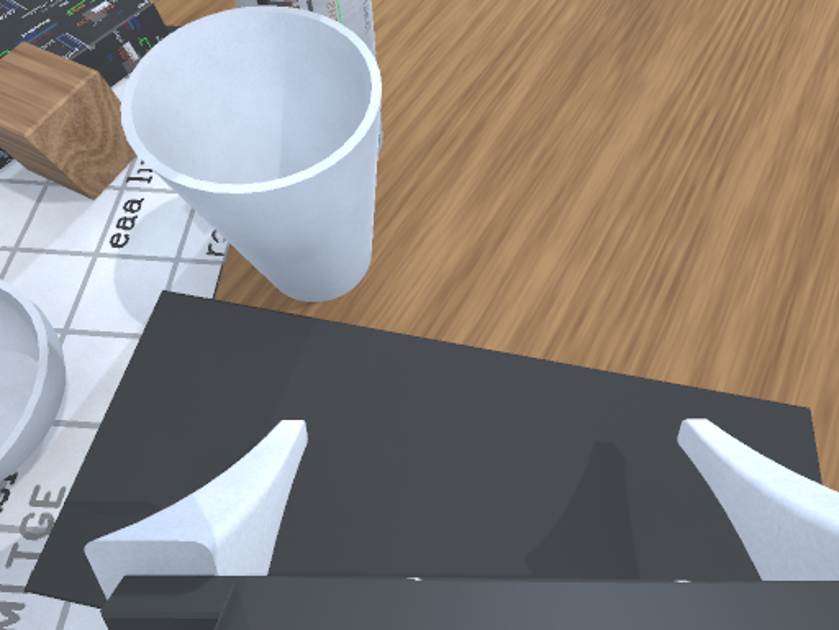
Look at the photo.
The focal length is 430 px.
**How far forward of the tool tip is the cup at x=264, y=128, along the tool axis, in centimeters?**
10.6 cm.

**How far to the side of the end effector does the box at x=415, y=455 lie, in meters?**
0.019 m to the left.

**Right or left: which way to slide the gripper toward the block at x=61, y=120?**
Left.

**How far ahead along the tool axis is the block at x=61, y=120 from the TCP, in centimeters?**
12.4 cm.

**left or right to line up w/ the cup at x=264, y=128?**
Left.

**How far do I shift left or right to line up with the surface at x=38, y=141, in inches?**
7.4 in to the left.

